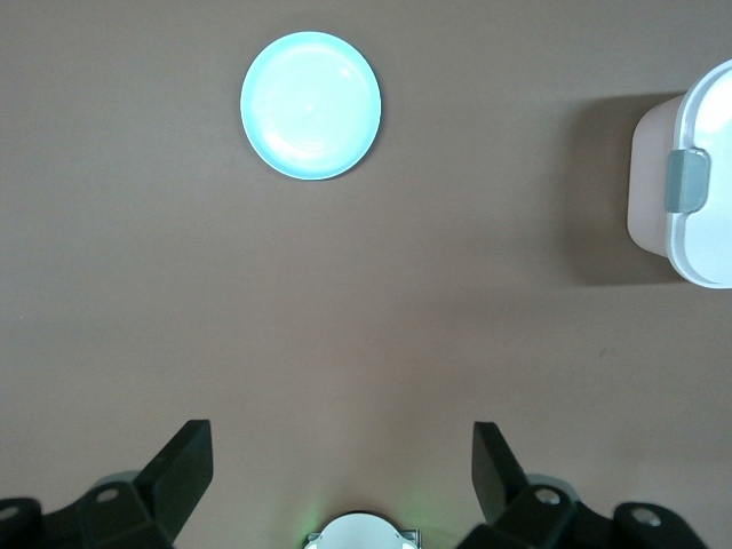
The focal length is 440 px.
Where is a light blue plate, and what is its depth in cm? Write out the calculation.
Pixel: (311, 100)
Edges: (310, 32), (310, 178)
Span in pixels = 178 - 32 = 146 px
Physical span ≈ 18.4 cm
Distance from the camera = focal length * physical span / span in pixels = 440 * 18.4 / 146 = 55.5 cm
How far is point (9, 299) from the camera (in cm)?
66.4
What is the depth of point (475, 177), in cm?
61.2
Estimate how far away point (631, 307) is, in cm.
64.4
